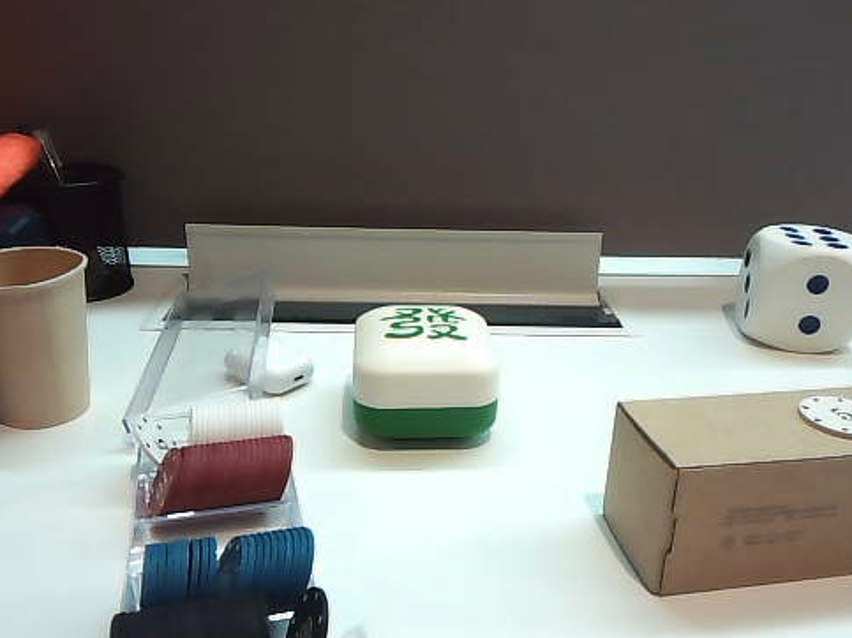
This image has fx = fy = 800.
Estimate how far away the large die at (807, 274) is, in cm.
64.1
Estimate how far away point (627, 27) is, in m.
0.676
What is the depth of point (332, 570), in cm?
37.6
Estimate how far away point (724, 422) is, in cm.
37.6
